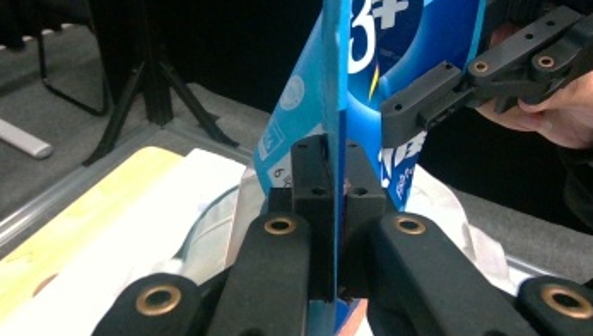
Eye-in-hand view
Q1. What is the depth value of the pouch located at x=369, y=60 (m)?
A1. Depth: 0.122 meters.

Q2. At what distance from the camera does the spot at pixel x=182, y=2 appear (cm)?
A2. Roughly 132.8 centimeters from the viewpoint.

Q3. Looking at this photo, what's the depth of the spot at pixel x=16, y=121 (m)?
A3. Estimated at 1.482 meters.

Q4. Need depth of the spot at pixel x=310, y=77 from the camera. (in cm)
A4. 11.8 centimeters from the camera.

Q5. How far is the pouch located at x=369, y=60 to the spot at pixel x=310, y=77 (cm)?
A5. Looks like 2.1 centimeters.

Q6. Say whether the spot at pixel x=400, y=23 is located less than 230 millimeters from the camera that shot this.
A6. Yes

